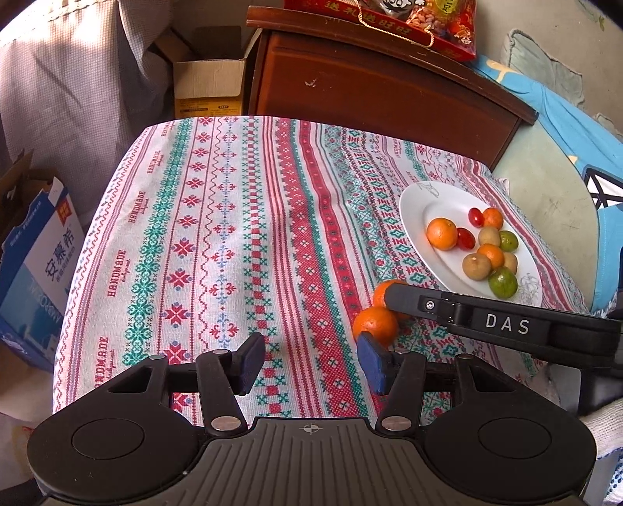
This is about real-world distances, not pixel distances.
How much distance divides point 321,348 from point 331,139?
11.00 inches

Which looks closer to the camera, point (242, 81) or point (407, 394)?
point (407, 394)

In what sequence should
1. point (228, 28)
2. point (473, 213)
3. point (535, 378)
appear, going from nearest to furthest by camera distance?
point (535, 378) → point (473, 213) → point (228, 28)

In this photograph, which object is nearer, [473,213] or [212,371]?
[212,371]

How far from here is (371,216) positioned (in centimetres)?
27.6

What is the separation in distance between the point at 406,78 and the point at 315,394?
1.290 ft

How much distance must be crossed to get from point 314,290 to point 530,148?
1.584ft

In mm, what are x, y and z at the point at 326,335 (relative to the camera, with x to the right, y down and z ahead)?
(9, 45, 192)

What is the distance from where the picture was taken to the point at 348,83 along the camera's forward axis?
0.33m

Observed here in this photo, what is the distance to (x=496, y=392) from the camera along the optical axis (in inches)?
2.47

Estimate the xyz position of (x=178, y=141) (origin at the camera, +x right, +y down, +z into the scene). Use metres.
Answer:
(-0.156, -0.148, 0.290)

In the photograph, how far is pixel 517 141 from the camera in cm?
40.7

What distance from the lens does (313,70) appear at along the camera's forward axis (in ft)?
1.02

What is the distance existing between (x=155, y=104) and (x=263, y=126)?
25.0 cm

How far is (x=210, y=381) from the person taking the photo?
0.262ft

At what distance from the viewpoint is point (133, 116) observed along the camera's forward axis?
36.8 cm

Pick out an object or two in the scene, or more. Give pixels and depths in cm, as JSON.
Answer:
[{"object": "white plate", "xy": [425, 199], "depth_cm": 31.2}]

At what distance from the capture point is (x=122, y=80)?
0.994ft
